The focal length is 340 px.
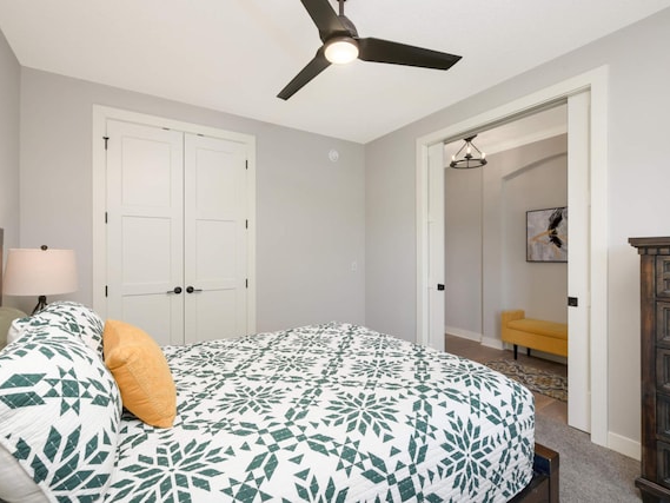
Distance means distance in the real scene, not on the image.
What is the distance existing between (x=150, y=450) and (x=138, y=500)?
0.60 ft

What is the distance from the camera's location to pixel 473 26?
2.16 m

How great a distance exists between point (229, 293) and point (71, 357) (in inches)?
102

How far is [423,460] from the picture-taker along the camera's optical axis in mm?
1155

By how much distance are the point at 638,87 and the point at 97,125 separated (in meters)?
3.96

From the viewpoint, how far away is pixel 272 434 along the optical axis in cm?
111

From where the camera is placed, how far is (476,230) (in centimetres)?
509

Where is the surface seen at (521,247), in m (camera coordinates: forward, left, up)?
(4.58, -2.51, 0.05)

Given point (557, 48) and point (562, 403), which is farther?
point (562, 403)

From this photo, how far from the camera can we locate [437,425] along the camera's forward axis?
1.24m

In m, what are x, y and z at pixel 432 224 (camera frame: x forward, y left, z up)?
(3.63, -1.05, 0.29)

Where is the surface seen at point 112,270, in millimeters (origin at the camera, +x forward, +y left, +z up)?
(2955, 1921, -163)

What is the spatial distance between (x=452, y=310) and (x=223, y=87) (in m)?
4.46

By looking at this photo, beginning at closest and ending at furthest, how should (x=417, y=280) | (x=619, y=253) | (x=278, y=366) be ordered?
(x=278, y=366), (x=619, y=253), (x=417, y=280)

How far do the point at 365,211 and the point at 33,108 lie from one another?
10.9 feet

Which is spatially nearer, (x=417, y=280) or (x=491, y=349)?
(x=417, y=280)

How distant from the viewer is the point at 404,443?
3.77 ft

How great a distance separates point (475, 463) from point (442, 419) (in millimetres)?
203

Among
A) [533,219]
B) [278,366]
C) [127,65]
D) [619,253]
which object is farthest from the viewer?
[533,219]

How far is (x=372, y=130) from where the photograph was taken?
3.98 meters

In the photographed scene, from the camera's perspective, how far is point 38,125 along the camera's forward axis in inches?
106

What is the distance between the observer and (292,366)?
1.77 metres

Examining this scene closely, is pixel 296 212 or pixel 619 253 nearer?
pixel 619 253
